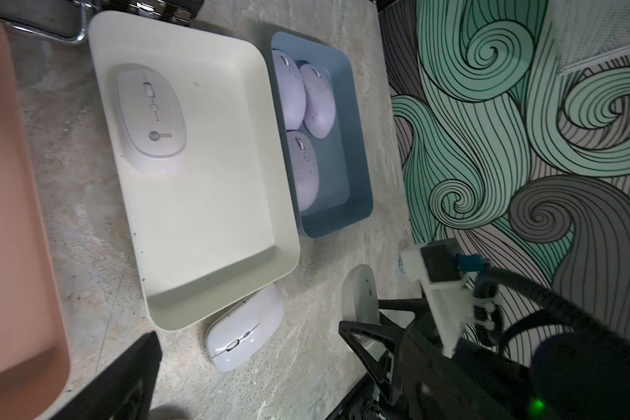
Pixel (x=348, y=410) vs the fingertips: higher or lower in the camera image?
lower
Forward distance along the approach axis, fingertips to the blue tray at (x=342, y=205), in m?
0.340 meters
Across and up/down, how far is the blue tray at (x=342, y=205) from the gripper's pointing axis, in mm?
111 millimeters to the right and 138 millimeters down
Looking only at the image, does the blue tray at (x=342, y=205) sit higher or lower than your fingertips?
higher
